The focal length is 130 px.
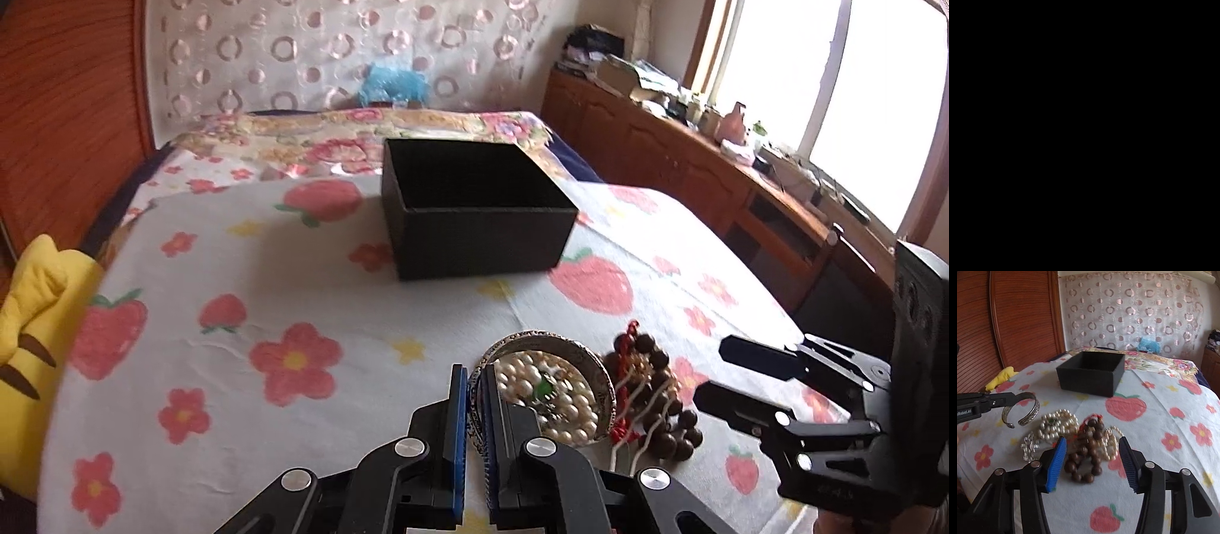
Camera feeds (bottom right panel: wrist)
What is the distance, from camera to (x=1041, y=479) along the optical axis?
64mm

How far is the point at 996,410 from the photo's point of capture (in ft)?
0.852

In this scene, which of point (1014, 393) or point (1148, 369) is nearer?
point (1014, 393)

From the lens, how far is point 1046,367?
0.437 meters

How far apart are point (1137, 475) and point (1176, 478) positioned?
0.029 metres

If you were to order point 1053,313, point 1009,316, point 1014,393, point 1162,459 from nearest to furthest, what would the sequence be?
point 1162,459, point 1014,393, point 1009,316, point 1053,313

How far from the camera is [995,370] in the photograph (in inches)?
29.15

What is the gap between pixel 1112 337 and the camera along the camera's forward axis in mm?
1907

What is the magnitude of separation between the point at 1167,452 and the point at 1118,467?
0.076 meters

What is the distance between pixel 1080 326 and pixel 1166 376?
6.935 feet

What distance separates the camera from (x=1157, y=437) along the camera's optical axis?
170 millimetres

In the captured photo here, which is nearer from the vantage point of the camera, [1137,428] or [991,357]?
[1137,428]

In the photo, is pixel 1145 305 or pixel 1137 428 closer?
pixel 1137 428

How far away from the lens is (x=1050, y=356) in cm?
126.6

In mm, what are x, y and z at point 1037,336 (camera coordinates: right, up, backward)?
(-480, 620, -1018)

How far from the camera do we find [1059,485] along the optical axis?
0.425 ft

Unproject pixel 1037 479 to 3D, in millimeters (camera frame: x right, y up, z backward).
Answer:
(-32, -46, -63)

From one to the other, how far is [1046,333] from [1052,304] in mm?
353

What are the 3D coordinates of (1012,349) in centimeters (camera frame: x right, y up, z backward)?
(-59.2, 41.2, -80.7)

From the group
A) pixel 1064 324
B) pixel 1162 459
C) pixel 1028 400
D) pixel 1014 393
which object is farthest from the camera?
pixel 1064 324

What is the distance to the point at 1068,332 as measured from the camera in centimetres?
212.4

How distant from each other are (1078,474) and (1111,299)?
7.252 ft

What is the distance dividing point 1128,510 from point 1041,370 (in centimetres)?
44.5
